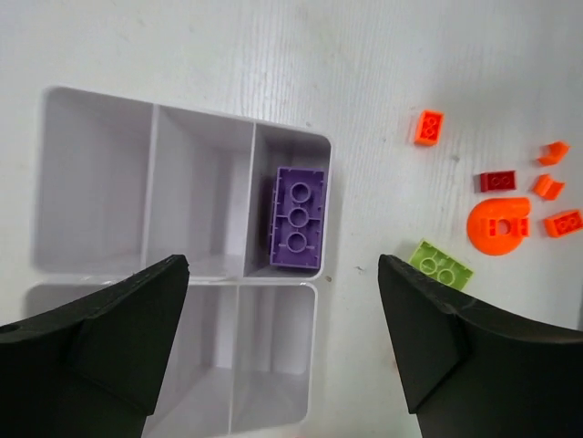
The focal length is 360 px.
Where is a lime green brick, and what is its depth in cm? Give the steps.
Location: (438, 265)
Opposite edges: (415, 251), (465, 282)
Size in the image = √((465 − 415)² + (282 − 251)²) = 59 px
Physical size ≈ 4.5 cm
Distance from the camera = focal length × physical size ÷ size in the image = 360 × 4.5 ÷ 59 = 27.5 cm
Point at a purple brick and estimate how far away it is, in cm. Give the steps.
Location: (296, 233)
Opposite edges: (294, 266), (301, 168)
Size in the image = √((301 − 294)² + (266 − 168)²) = 98 px
Physical size ≈ 6.4 cm
Distance from the camera = focal length × physical size ÷ size in the image = 360 × 6.4 ÷ 98 = 23.5 cm
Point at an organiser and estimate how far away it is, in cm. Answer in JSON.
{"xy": [114, 204], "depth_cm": 23.1}
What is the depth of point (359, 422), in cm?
30.0
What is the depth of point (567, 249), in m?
0.289
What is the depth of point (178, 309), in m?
0.142
